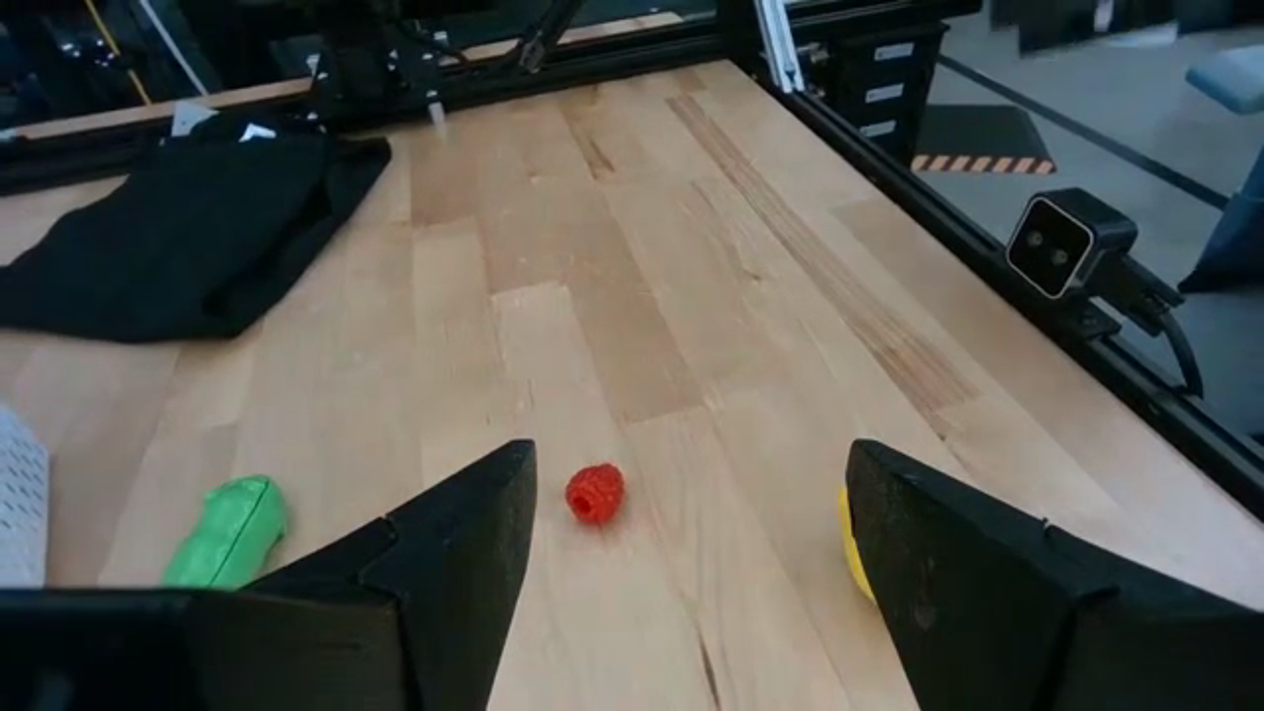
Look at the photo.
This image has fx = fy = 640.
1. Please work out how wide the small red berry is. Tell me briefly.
The small red berry: about 24 millimeters.
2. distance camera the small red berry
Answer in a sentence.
The camera is 266 millimeters from the small red berry.
